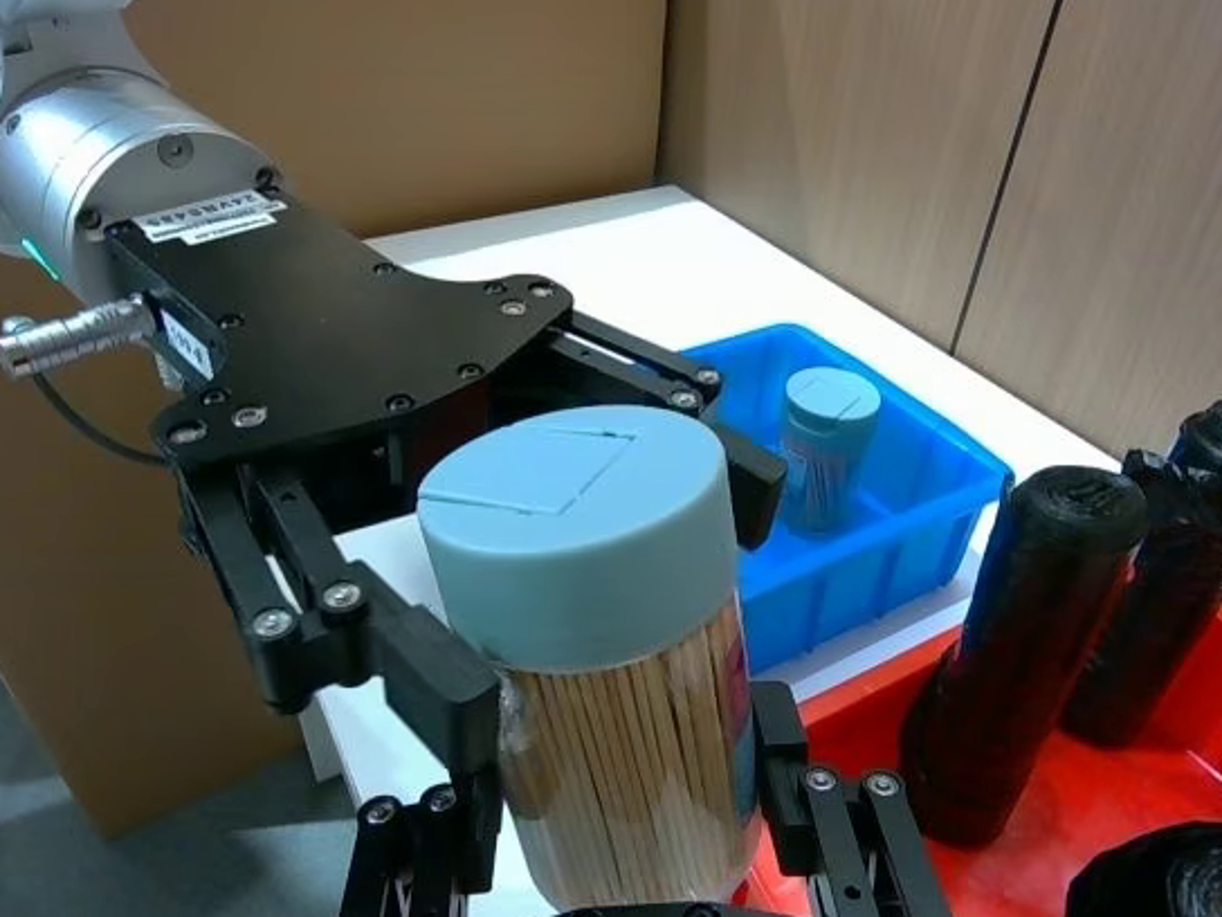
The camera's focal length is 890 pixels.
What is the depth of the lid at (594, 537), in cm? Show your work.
Physical span: about 4.2 cm
Opposite edges: (431, 559), (731, 519)
Span in the image = sqrt((731 - 431)^2 + (559 - 519)^2) = 303 px
Distance from the camera = focal length * physical span / span in the image = 890 * 4.2 / 303 = 12.3 cm
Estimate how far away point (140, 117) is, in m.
0.204
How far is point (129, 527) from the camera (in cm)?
78.7
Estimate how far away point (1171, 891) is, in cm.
17.4
